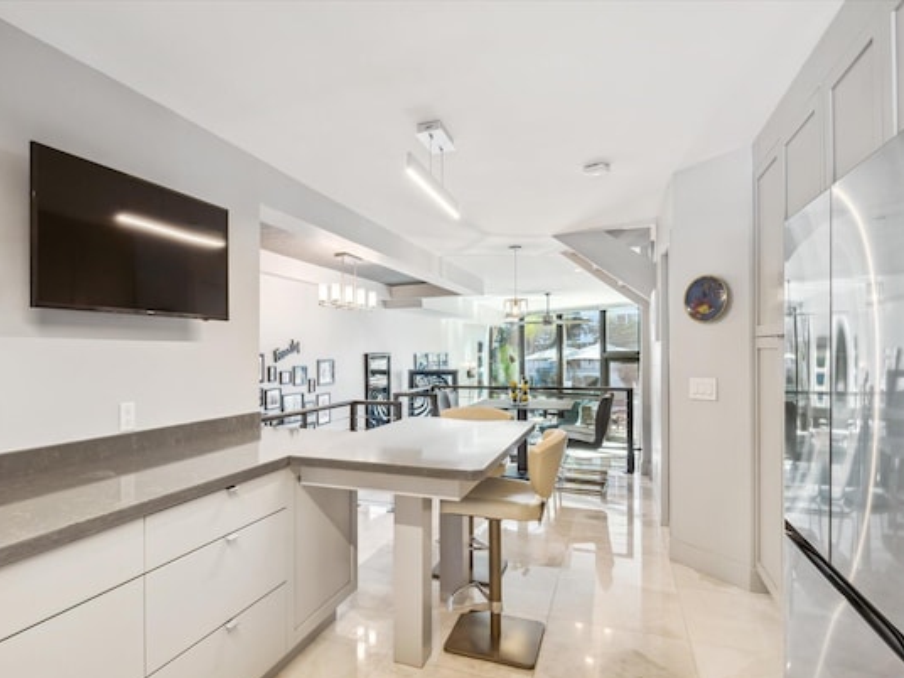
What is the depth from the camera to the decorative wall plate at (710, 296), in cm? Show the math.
Opposite edges: (707, 275), (707, 323)
Actual span across the line of sight ≈ 28.6 cm
Span in pixels = 323 - 275 = 48 px
Focal length ≈ 550 px
Distance = focal length · actual span / span in pixels = 550 · 28.6 / 48 = 327.7 cm
